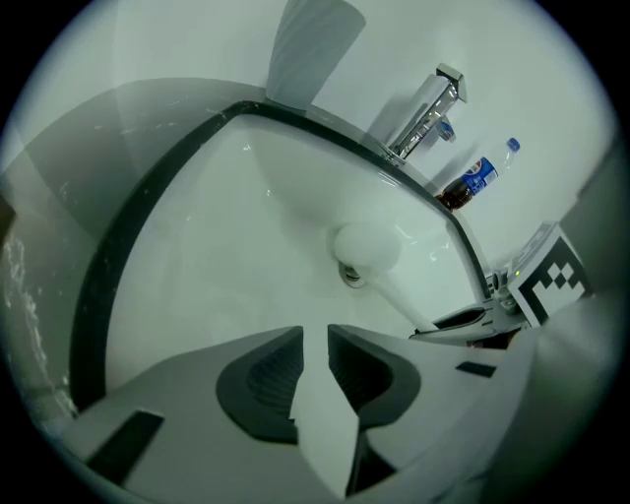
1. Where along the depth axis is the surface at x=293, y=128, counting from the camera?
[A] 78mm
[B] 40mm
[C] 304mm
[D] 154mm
D
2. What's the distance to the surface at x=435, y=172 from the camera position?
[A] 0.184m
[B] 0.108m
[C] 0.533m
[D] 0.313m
D
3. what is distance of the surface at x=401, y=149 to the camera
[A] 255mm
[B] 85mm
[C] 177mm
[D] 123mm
A
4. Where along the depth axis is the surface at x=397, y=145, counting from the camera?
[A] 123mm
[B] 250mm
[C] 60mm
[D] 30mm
B
